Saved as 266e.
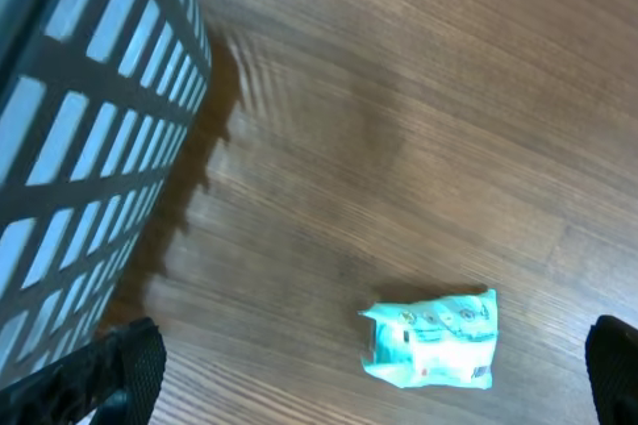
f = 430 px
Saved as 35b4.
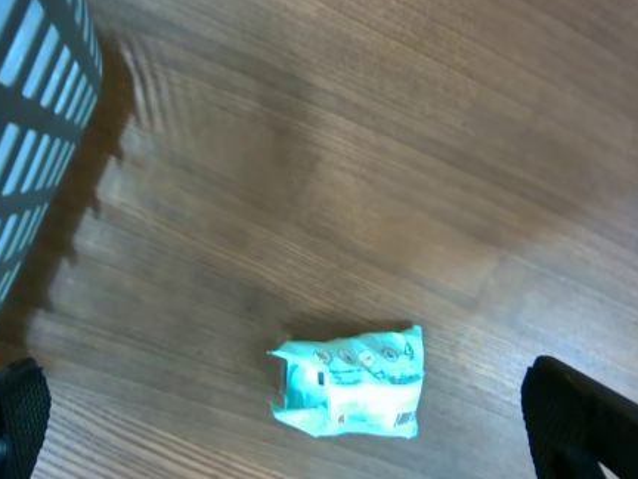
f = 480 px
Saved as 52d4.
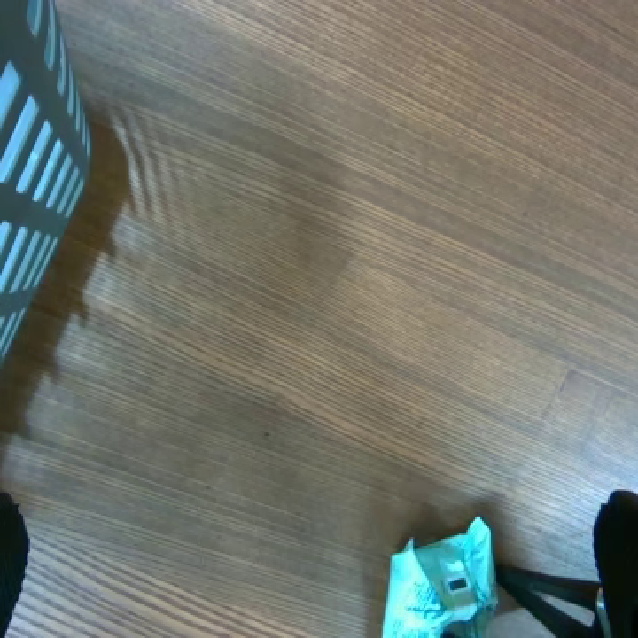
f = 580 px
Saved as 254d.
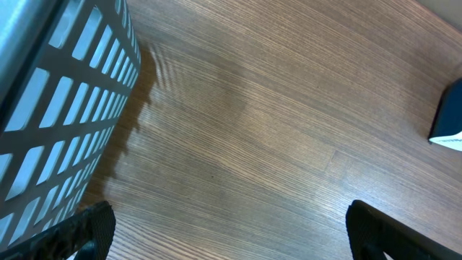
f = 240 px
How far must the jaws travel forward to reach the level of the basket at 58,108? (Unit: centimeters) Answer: 3.7 cm
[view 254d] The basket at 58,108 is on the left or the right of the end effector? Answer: Left
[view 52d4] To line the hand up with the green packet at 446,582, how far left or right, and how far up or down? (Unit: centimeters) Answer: Right 7.5 cm / down 20.4 cm
